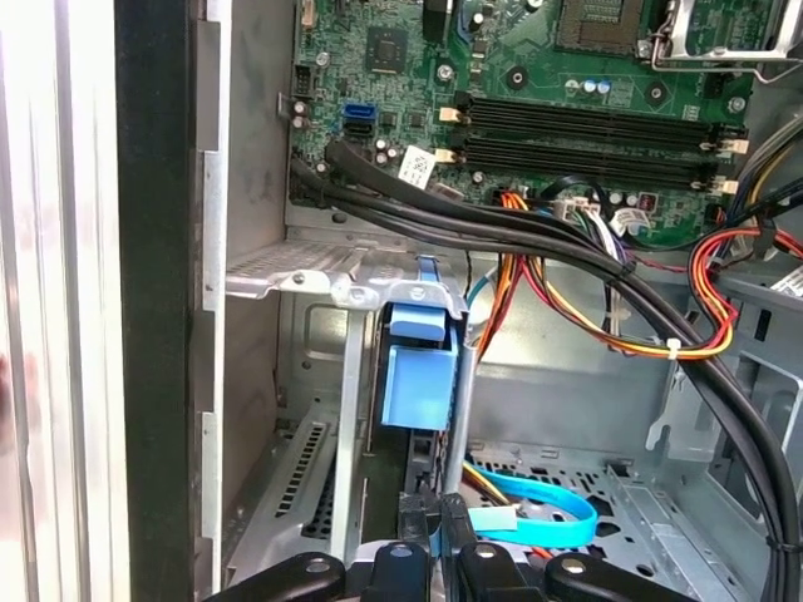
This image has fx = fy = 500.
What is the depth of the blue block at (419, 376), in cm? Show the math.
Real size ≈ 2.1 cm
Edge pixels: (387, 373), (454, 380)
Size in the image = √((454 − 387)² + (380 − 373)²) = 67 px
Distance = focal length × real size ÷ size in the image = 500 × 2.1 ÷ 67 = 15.7 cm
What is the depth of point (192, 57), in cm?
12.4
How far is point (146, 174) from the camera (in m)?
0.13
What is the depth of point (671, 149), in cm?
26.8
